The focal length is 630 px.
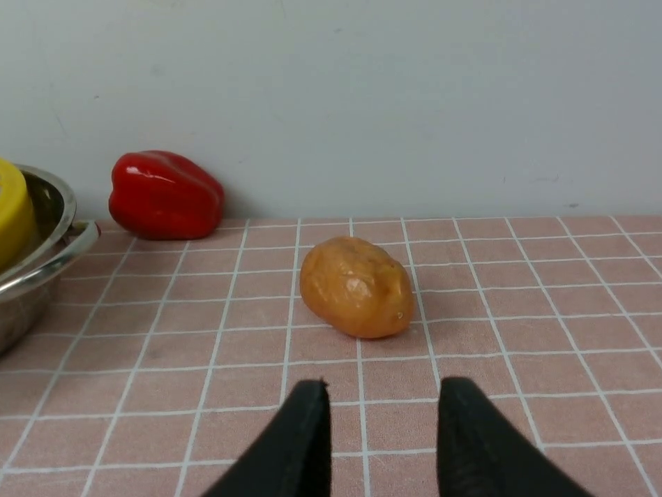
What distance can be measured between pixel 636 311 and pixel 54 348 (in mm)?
404

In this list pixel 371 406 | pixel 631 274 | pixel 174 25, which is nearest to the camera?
pixel 371 406

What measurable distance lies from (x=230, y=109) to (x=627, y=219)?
14.65 inches

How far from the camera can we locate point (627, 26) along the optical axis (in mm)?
506

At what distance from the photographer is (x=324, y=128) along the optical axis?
22.47 inches

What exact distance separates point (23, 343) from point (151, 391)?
4.46 inches

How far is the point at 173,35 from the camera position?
541mm

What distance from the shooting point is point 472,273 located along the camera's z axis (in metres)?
0.50

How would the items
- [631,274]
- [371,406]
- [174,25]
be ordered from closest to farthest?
[371,406] → [631,274] → [174,25]

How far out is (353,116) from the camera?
0.56 meters

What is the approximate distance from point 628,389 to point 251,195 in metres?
0.37

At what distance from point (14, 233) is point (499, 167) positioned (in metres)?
0.40

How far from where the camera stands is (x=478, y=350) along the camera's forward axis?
16.21 inches

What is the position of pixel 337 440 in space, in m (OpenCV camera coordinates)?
(0.004, 0.107, 0.349)

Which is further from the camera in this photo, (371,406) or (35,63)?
(35,63)

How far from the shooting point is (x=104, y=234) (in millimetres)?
595

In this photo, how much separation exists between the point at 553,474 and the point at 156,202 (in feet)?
1.67

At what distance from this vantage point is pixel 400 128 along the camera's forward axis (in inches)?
22.22

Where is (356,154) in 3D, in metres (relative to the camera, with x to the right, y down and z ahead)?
(0.023, -0.086, 0.581)

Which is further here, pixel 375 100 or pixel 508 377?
pixel 375 100

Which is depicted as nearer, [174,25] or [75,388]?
[75,388]

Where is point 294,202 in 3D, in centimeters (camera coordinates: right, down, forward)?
(-3.5, -4.4, 61.0)

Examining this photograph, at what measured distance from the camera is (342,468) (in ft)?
1.09
